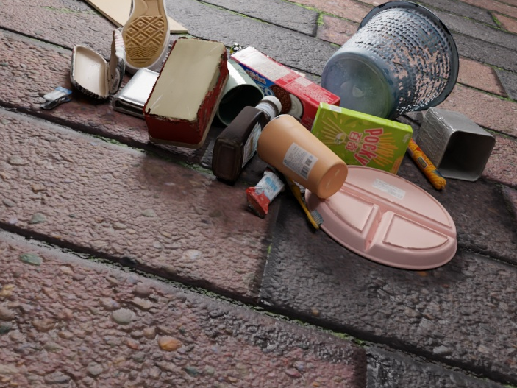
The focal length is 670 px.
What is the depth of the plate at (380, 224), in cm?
96.9
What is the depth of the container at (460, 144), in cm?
119.3
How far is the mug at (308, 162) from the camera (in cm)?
94.8
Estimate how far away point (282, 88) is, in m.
1.127
